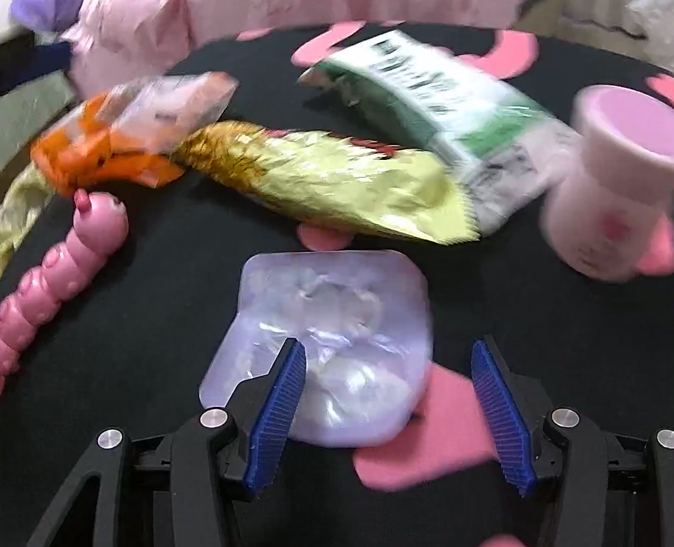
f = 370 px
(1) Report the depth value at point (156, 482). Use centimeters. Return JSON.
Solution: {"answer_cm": 7.0}
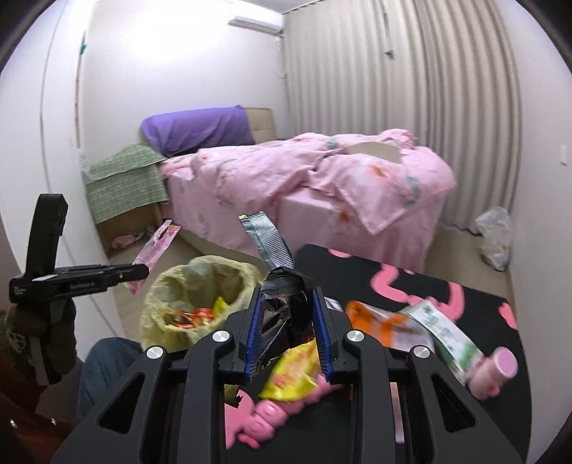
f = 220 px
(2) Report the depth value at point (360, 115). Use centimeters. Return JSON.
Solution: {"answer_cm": 202.8}
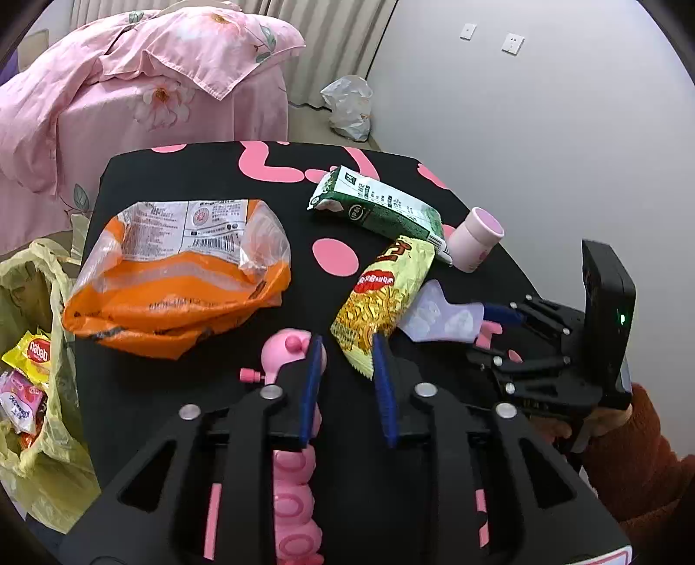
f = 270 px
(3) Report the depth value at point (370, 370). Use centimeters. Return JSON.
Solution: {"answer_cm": 16.5}
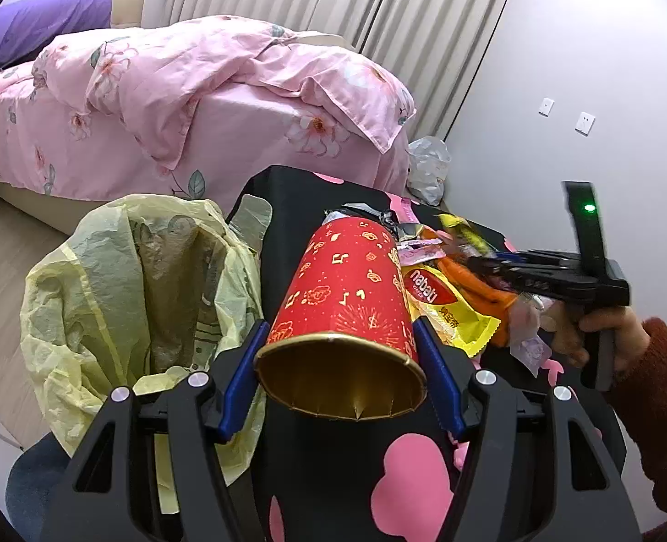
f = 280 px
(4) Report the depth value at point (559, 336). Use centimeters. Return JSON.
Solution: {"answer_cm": 20.3}
